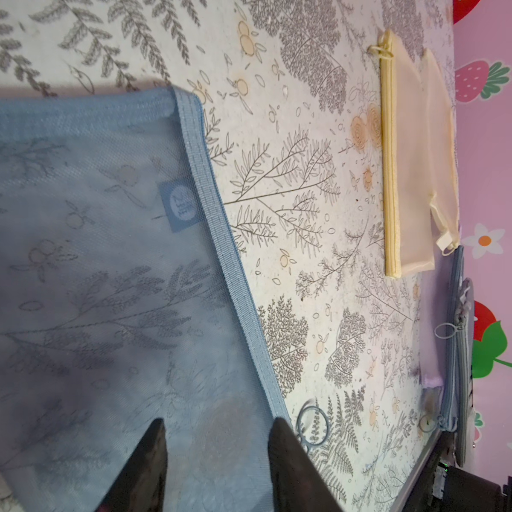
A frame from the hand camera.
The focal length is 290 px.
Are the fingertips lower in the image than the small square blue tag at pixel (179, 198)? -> Yes
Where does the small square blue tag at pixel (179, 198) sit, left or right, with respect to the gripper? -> Left
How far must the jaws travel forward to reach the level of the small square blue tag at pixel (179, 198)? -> 7.0 centimetres
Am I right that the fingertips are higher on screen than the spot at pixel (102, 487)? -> Yes
